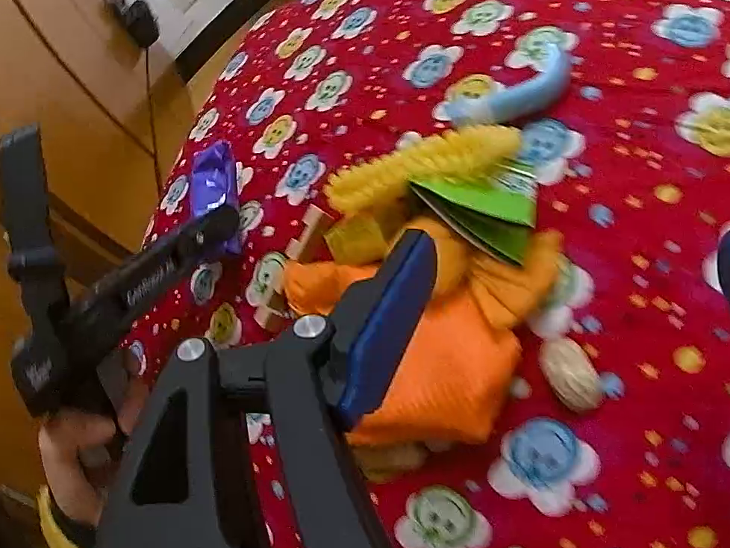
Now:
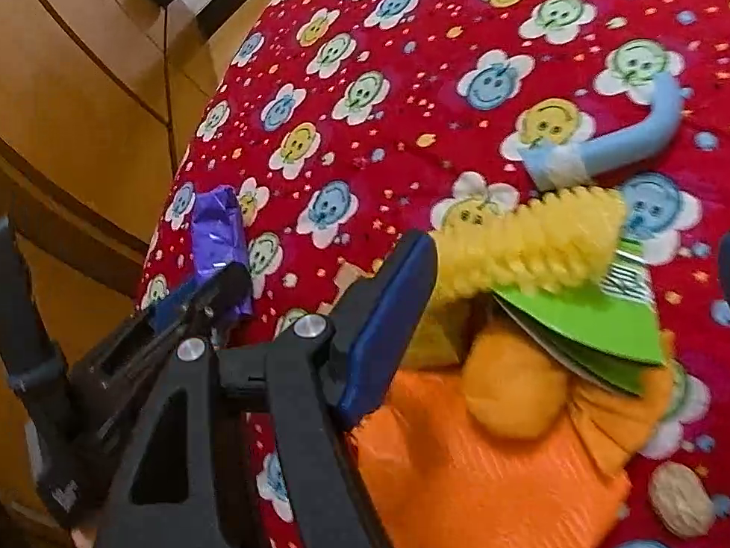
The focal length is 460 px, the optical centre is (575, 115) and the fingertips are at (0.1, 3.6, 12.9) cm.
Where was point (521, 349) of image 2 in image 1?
[429, 224]
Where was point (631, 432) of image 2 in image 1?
[515, 296]
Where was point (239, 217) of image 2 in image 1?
[232, 174]
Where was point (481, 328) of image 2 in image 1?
[405, 221]
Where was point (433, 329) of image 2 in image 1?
[370, 223]
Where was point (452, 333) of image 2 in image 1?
[384, 225]
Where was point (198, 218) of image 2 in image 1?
[198, 170]
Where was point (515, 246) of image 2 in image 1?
[426, 149]
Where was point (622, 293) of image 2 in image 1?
[509, 188]
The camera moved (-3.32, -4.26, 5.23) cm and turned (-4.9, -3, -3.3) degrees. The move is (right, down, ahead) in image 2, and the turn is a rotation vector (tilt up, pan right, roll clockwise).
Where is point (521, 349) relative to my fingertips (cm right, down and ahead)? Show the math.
Match in image 1: (429, 224)
Lens distortion: too large to triangulate
Estimated depth: about 11.7 cm
Right of the camera: about -1.5 cm
Down from the camera: about 6.6 cm
Offset = (right, down, depth) - fingertips = (-1.5, 6.6, 11.7) - (0.1, 3.6, 12.9) = (-1.6, 3.0, -1.2) cm
Between the fingers? no
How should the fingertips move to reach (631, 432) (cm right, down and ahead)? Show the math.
Match in image 1: (515, 296)
Lens distortion: too large to triangulate
Estimated depth: about 11.1 cm
Right of the camera: about 1.7 cm
Down from the camera: about 9.3 cm
Offset = (right, down, depth) - fingertips = (1.7, 9.3, 11.1) - (0.1, 3.6, 12.9) = (1.6, 5.7, -1.8) cm
Between the fingers? no
